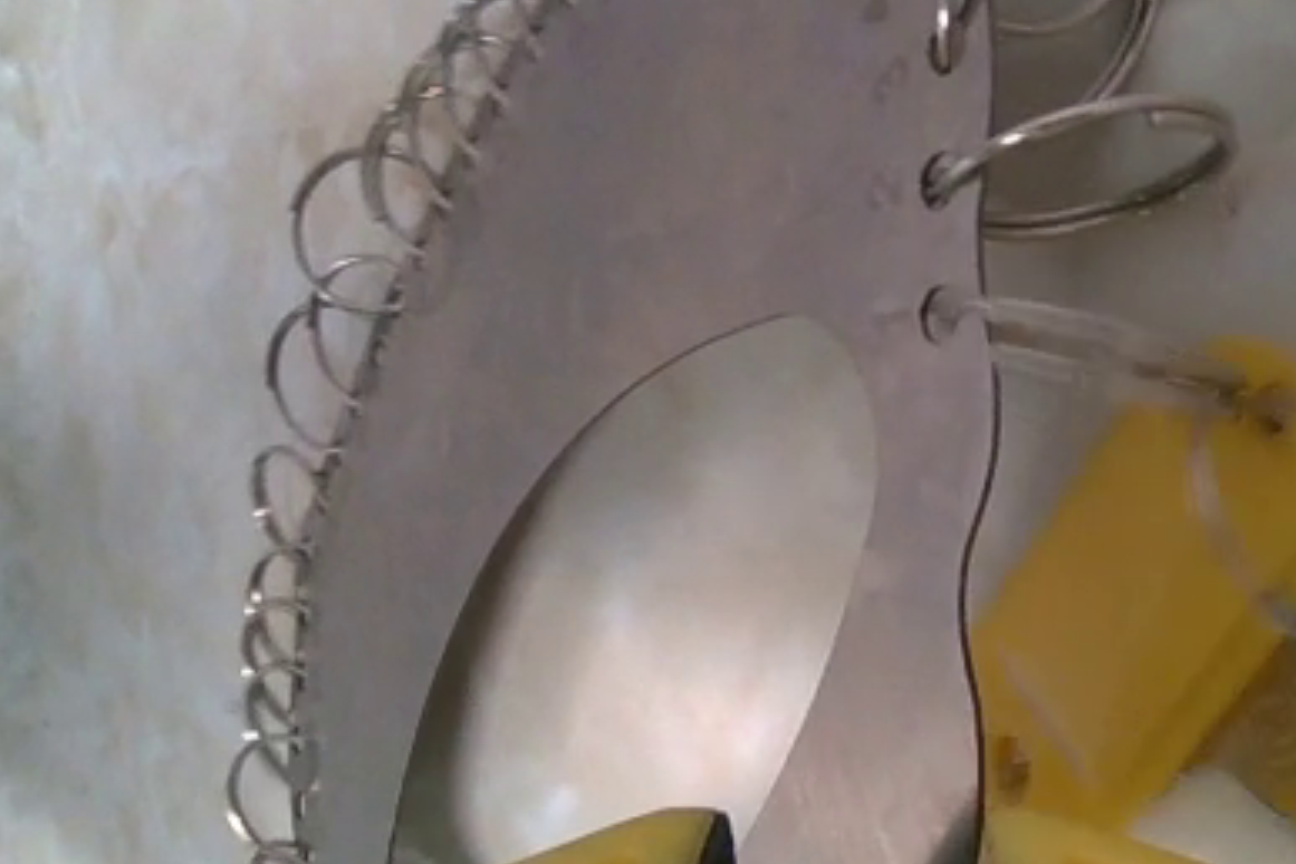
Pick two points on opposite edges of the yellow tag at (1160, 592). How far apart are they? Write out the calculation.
Real size: about 2.0 cm
Edges: (1058, 510), (1259, 672)
Apparent size = sqrt((1259 - 1058)^2 + (672 - 510)^2) = 258 px
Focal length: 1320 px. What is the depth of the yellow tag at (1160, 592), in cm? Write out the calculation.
Depth = focal length * real size / apparent size = 1320 * 2.0 / 258 = 10.2 cm
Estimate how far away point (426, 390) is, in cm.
18.0
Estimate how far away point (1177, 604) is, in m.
0.104
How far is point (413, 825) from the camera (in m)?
0.184
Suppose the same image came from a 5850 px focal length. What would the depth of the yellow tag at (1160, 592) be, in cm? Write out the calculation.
Depth = focal length * real size / apparent size = 5850 * 2.0 / 258 = 45.3 cm
